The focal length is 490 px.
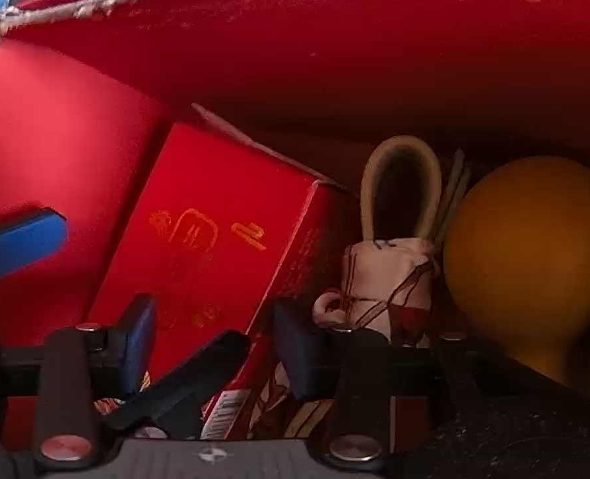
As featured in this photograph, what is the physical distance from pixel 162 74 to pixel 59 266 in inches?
3.46

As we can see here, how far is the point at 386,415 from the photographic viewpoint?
0.068m

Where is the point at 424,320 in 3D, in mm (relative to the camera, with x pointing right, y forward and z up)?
(37, 135, -23)

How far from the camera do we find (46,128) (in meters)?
0.160

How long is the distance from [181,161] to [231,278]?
0.170 feet

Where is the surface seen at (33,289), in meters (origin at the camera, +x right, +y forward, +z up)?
(-0.101, 0.172, -0.022)

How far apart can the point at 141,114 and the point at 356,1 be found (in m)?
0.136

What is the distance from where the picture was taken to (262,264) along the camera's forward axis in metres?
0.152

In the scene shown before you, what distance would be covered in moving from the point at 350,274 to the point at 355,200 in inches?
1.34

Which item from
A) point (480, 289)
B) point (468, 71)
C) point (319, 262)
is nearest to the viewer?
point (468, 71)

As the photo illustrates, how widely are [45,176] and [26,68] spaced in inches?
1.64

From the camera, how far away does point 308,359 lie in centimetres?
9.4

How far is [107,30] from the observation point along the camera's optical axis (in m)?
0.122

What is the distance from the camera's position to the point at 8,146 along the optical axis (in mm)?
149

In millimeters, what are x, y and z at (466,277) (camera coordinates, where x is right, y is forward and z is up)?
(45, 122, -11)

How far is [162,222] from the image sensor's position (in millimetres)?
178

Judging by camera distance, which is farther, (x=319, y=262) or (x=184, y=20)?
(x=319, y=262)

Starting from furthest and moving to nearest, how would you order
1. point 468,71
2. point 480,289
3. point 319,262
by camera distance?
1. point 319,262
2. point 480,289
3. point 468,71

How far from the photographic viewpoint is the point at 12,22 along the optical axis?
0.399 ft

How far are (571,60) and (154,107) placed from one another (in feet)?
0.540

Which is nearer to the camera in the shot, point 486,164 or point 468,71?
point 468,71

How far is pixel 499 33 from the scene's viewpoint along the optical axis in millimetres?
74
